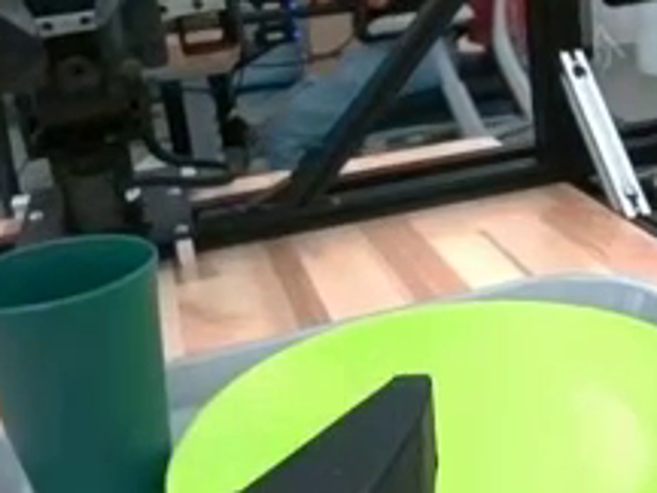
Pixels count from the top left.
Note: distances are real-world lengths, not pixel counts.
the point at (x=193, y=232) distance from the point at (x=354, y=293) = 16.8 centimetres
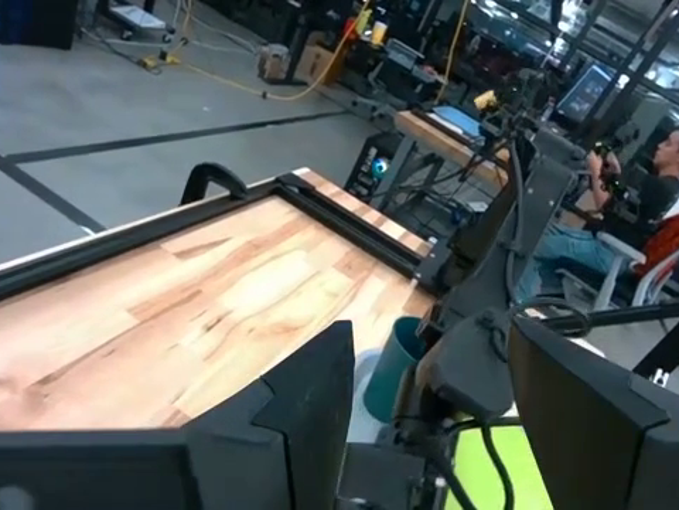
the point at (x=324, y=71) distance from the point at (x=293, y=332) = 450.0 centimetres
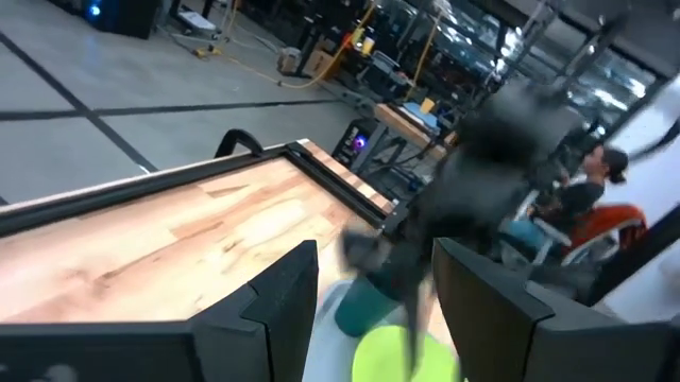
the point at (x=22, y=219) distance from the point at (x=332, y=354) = 40.8 centimetres
